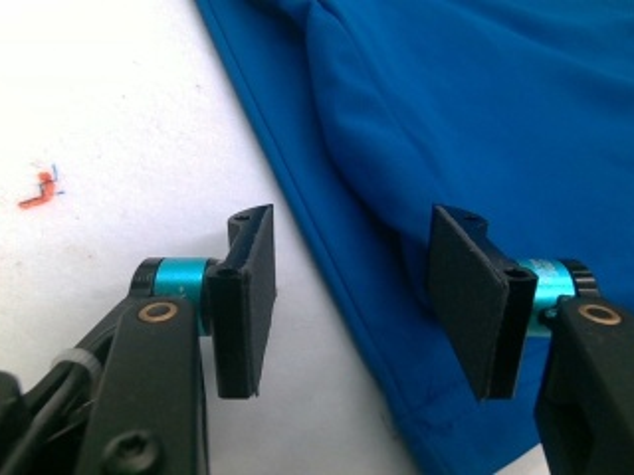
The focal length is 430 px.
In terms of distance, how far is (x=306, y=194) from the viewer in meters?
0.126

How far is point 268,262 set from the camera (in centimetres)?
9.3

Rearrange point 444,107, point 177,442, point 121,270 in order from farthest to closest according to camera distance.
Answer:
point 444,107 → point 121,270 → point 177,442

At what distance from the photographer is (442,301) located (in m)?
0.097

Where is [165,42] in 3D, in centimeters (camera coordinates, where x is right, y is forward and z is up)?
(-5.1, 14.5, 6.6)

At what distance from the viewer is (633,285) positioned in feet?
0.448

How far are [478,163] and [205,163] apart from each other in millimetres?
90

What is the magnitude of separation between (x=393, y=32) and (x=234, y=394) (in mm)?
139

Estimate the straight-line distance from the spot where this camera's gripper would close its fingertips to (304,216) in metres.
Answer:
0.019

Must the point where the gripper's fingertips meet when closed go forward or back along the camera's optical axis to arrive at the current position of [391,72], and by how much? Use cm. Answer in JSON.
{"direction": "forward", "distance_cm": 3.3}

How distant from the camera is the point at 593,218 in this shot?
15.0 centimetres

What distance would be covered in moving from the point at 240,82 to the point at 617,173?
145 millimetres

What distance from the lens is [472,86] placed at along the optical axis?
162 mm

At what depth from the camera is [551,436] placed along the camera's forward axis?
0.231ft

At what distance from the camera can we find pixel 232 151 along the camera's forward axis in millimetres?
129

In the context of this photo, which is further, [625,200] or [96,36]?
[625,200]

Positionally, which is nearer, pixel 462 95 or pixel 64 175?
pixel 64 175

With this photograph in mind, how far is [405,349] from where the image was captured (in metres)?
0.102

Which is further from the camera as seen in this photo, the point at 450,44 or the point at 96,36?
the point at 450,44

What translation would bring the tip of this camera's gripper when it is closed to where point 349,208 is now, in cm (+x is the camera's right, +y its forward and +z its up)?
(0.0, 0.7, 1.0)

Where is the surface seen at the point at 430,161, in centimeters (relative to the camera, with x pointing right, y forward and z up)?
(3.4, 13.0, 2.3)

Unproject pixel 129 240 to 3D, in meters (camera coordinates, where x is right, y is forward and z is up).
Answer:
(-0.048, 0.109, -0.001)

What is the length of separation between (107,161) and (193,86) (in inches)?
1.52

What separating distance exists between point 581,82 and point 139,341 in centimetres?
19.7

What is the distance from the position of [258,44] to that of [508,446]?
140mm

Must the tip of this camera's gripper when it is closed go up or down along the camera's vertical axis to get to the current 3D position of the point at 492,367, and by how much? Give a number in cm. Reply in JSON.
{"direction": "down", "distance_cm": 2.1}

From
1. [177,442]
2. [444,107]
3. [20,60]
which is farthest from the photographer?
[444,107]
